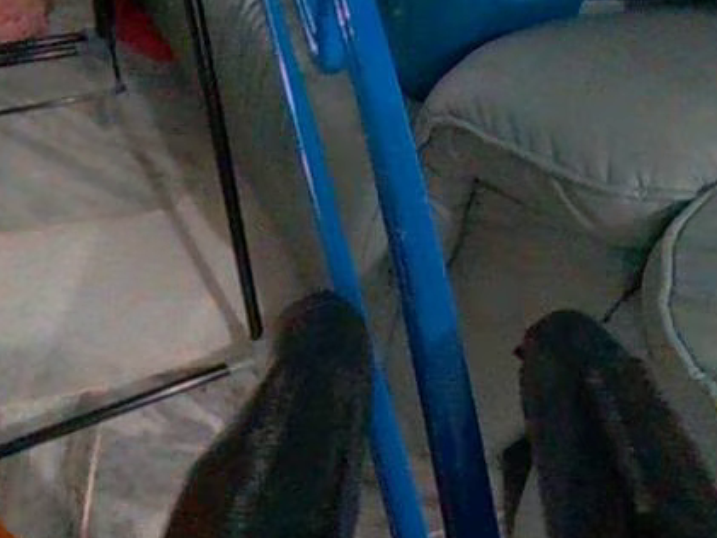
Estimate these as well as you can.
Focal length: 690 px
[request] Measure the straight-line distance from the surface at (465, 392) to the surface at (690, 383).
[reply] 32.7 cm
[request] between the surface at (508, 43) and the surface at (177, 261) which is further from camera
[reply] the surface at (177, 261)
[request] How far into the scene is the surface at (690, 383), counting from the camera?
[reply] 37.4 cm
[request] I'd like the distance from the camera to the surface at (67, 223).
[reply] 108.2 cm
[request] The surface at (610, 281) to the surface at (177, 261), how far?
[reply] 74.2 cm
